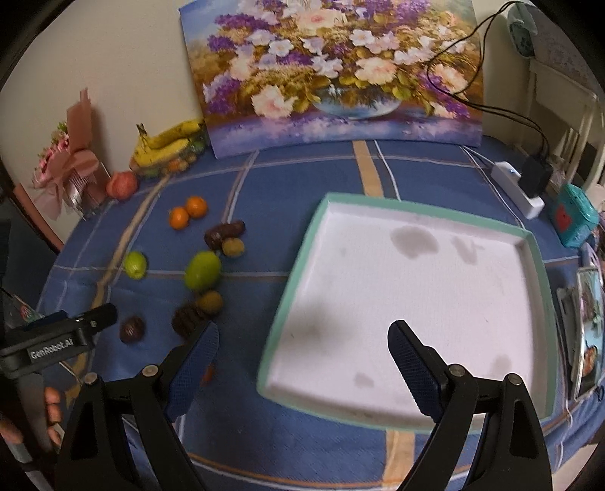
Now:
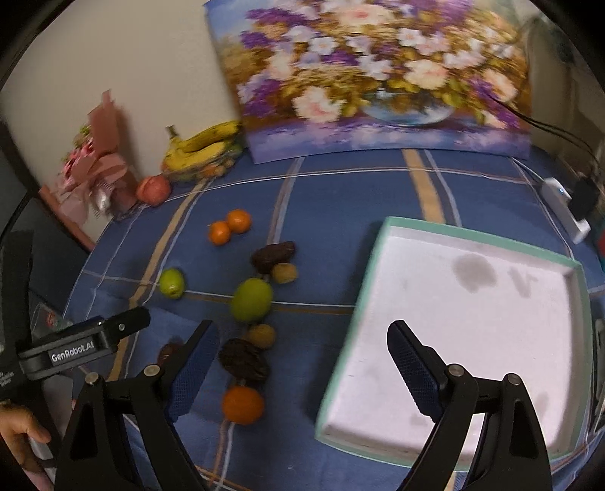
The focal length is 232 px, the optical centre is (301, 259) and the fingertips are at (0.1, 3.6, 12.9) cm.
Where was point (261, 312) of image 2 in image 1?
[210, 281]
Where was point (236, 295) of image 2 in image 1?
[189, 267]
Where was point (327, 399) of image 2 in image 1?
[267, 354]
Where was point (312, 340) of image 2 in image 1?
[256, 304]
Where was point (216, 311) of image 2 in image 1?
[173, 287]
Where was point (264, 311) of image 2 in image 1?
[213, 280]
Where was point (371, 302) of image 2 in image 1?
[309, 269]
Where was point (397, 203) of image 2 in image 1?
[341, 186]
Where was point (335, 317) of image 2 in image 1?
[277, 283]
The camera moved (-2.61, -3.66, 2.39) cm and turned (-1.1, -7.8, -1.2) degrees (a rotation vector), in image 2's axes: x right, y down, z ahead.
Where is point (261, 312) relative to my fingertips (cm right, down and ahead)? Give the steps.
Match in image 1: (210, 281)
Lens distortion: small
Corrected for the turn = (210, 281) rotated by (1.1, 7.8, 1.2) degrees = (245, 274)
Shift in y = 274 - 312 = -38 px
Pixels from centre = 274 - 259 = 15 px
Depth = (focal length · move down - pixels from centre · move ahead) / shift = (232 · (-3.66) - 15 · 2.39) / (-38) = (-849.12 - 35.85) / (-38) = -884.97 / (-38) = 23.3 cm
Right of the camera ≈ -4.2 cm
Down from the camera ≈ 5.5 cm
From the fingertips = (right, down, depth) - fingertips = (-4.2, 5.5, 23.3) - (0.1, 3.6, 12.9) = (-4.3, 1.9, 10.4) cm
Between the fingers? no
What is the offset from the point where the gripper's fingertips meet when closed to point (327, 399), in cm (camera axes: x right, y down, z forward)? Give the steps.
Match in image 1: (267, 354)
Lens distortion: too large to triangulate
Depth by eye ≈ 16.3 cm
Right of the camera ≈ 2.1 cm
Down from the camera ≈ 11.4 cm
From the fingertips = (right, down, depth) - fingertips = (2.1, 11.4, 16.3) - (0.1, 3.6, 12.9) = (2.0, 7.8, 3.4) cm
Between the fingers? no
